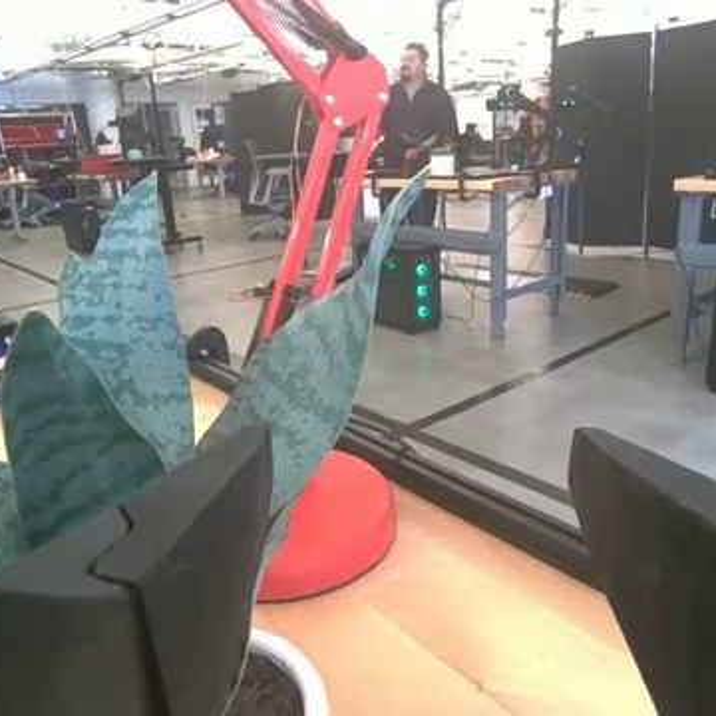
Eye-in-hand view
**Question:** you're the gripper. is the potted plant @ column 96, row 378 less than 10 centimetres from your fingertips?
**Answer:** Yes.

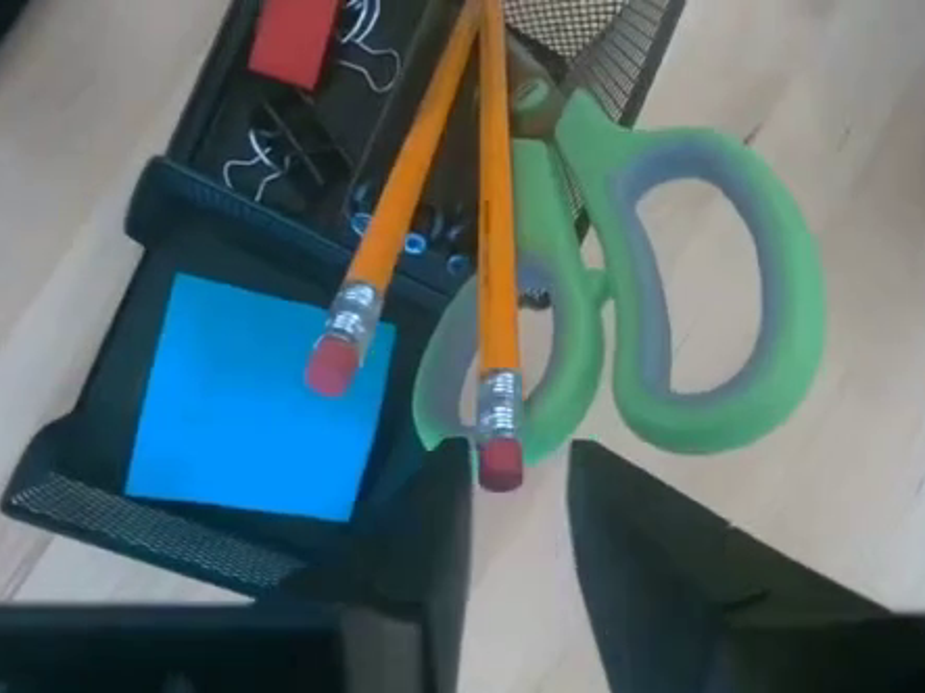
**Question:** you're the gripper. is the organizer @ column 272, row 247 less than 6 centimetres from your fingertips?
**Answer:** No.

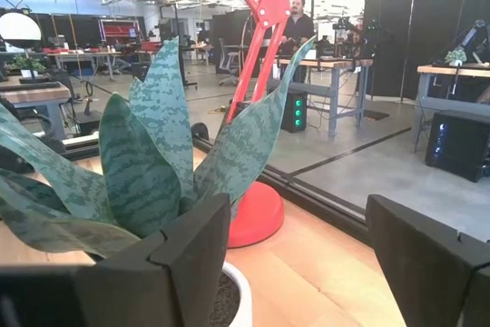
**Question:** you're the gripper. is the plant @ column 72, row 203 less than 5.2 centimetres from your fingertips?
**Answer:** No.

